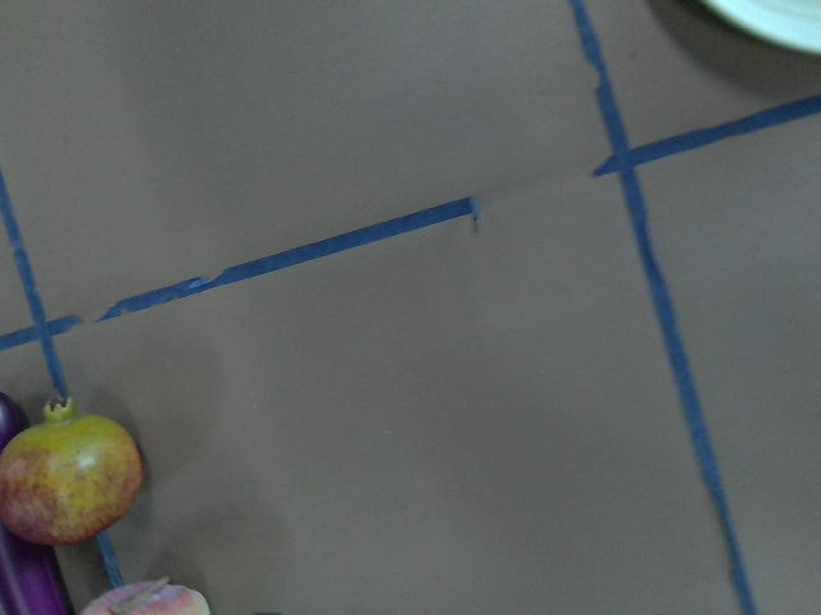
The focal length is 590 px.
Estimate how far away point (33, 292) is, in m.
0.409
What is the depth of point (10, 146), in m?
0.404
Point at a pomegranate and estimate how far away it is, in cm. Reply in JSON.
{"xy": [68, 477], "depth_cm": 33.8}
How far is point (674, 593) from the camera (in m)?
0.357
